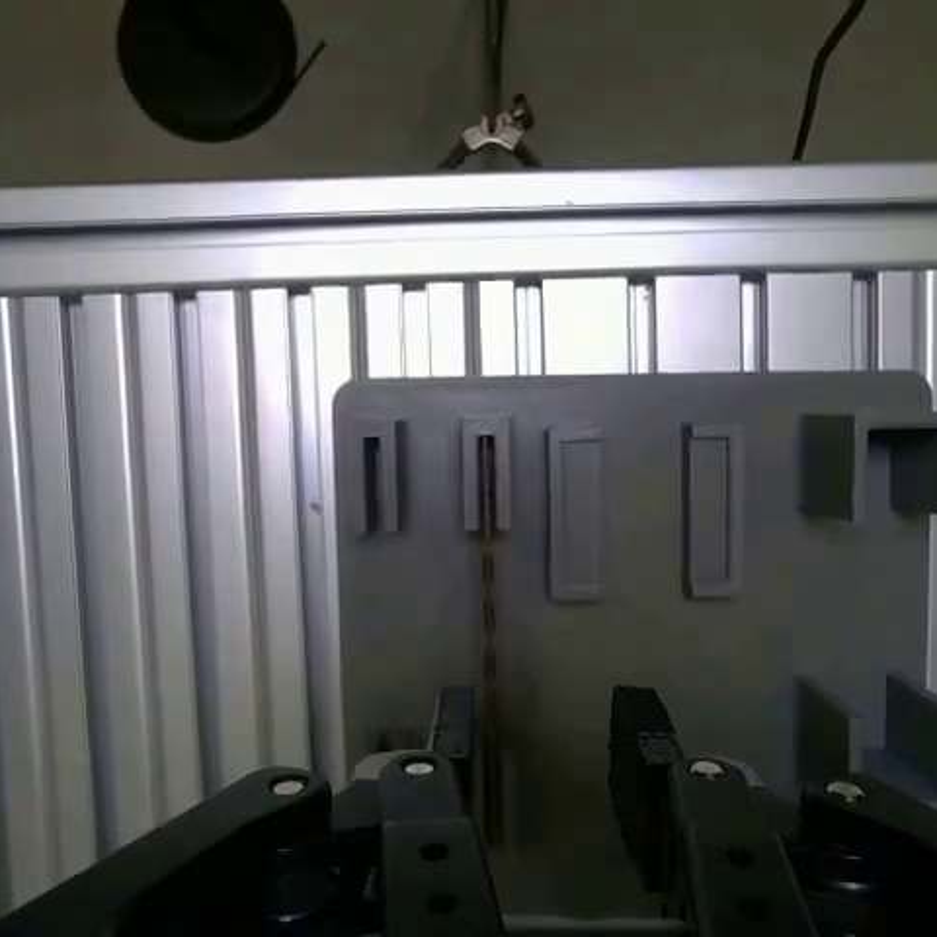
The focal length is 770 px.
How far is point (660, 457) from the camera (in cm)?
26.3
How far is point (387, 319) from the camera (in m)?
0.267
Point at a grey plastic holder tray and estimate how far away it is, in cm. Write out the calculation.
Location: (711, 535)
Endpoints: (342, 650), (926, 638)
Span in the image = sqrt((926 - 342)^2 + (650 - 638)^2) = 584 px
Actual span ≈ 20.5 cm
Depth = focal length * actual span / span in the image = 770 * 20.5 / 584 = 27.0 cm
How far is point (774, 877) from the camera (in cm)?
8.3
